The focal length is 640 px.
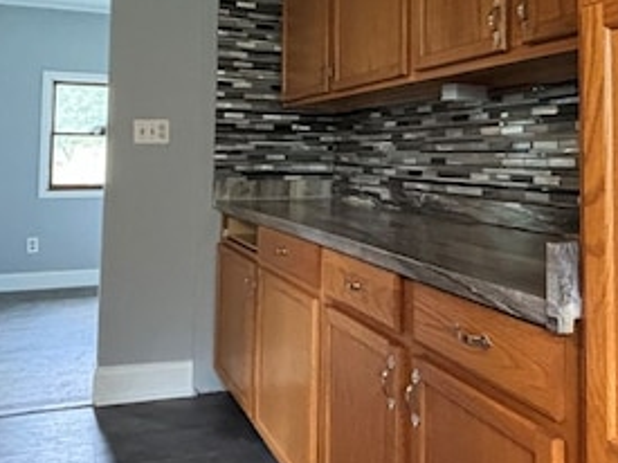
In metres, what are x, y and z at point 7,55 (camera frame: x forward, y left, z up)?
(5.07, 2.46, 1.45)

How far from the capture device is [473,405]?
1.20 m

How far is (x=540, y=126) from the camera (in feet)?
6.08

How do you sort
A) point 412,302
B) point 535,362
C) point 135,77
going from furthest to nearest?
1. point 135,77
2. point 412,302
3. point 535,362

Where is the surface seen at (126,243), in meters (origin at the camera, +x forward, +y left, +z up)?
(2.91, 0.81, -0.03)

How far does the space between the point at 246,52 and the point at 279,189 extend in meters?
0.67

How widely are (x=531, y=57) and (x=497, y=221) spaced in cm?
75

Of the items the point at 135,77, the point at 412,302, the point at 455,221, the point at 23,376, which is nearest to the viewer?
the point at 412,302

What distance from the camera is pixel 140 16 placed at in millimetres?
2809

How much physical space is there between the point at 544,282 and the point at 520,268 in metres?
0.19

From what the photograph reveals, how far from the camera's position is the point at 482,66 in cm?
154

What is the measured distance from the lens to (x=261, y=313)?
2.34m

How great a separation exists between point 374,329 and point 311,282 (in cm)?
38

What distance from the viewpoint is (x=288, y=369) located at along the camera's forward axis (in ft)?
6.85

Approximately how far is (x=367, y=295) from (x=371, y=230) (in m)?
0.33

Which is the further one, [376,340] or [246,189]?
[246,189]

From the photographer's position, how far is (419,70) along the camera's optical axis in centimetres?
180

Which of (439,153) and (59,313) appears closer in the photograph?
(439,153)

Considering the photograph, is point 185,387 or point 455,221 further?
point 185,387

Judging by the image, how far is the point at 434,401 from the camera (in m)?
1.32

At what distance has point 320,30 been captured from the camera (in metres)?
2.46

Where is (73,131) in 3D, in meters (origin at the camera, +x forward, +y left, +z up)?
(5.45, 2.03, 0.88)

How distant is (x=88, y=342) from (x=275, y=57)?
2.10 metres
